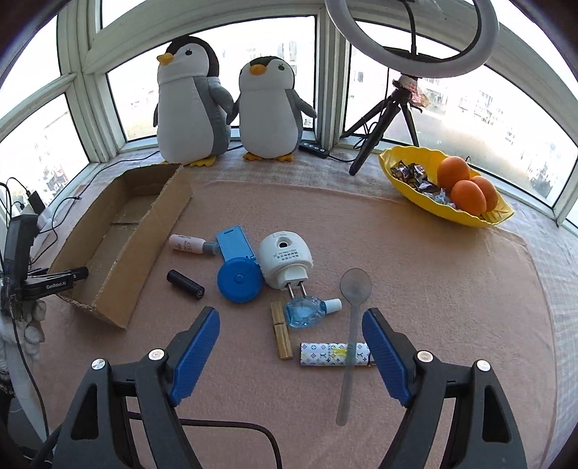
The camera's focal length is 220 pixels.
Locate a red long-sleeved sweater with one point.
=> Not in view.
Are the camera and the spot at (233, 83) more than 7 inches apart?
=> Yes.
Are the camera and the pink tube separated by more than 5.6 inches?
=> Yes.
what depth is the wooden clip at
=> Approximately 8.0 inches.
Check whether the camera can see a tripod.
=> Yes.
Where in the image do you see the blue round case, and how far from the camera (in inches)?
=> (238, 276), 9.2 inches
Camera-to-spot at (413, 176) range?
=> Approximately 13.0 inches.
